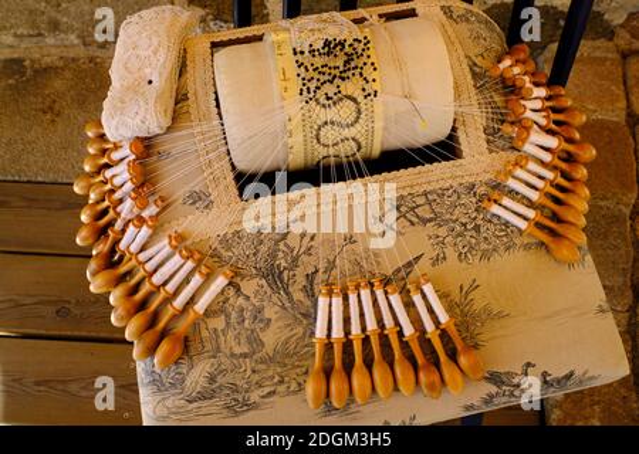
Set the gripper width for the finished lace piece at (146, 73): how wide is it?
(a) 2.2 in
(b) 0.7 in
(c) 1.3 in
(a) 2.2 in
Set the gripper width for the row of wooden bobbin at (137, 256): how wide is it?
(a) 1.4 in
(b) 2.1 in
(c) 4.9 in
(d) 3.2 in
(d) 3.2 in
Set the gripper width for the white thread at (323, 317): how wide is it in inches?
0.3 in
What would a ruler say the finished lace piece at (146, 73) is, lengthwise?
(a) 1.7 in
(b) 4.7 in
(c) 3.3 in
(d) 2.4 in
(b) 4.7 in
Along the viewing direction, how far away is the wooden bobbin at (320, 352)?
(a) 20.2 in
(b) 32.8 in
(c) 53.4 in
(b) 32.8 in
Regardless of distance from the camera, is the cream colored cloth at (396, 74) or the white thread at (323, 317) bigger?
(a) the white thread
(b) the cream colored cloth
(b) the cream colored cloth
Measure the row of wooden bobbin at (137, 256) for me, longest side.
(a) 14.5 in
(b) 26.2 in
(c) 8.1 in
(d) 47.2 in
(c) 8.1 in
